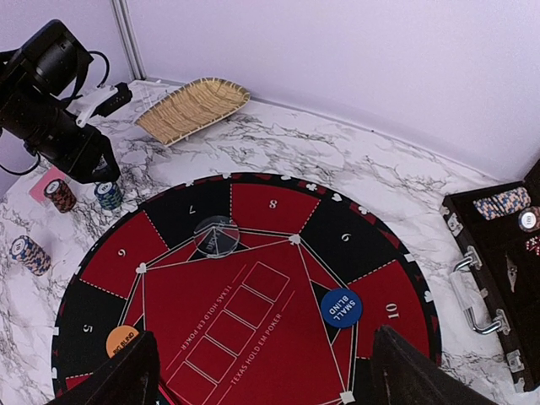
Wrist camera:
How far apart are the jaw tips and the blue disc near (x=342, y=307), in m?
0.241 metres
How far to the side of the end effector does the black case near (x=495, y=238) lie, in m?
right by 0.333 metres
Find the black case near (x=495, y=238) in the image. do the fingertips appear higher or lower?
lower
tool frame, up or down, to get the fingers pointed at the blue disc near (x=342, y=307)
down
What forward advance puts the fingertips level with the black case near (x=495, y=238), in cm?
20.3 centimetres
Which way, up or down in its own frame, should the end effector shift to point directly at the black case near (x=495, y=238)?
down
